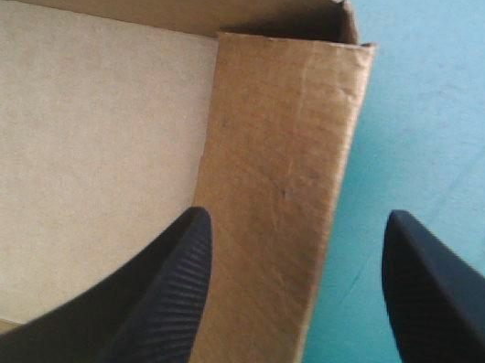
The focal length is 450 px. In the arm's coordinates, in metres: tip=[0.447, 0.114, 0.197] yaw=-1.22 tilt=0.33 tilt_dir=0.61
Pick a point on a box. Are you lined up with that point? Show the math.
Box: pixel (156, 88)
Where the gripper would land: (312, 175)
Error right in the image ≈ -0.082 m
Error up in the image ≈ 0.044 m
Image right, in the arm's axes = (cos(yaw), sin(yaw)) = (cos(-1.22), sin(-1.22)) = (0.344, -0.939)
Image up, in the arm's axes = (-sin(yaw), cos(yaw)) = (0.939, 0.344)
Move = error right · image right + error up · image up = -0.082 · (0.344, -0.939) + 0.044 · (0.939, 0.344) = (0.013, 0.092) m
New position = tip + move = (0.447, 0.114) + (0.013, 0.092) = (0.460, 0.206) m
Distance to move = √(0.013² + 0.092²) = 0.093 m
Lined up (within 0.02 m)? 0.093 ≥ 0.02, so no
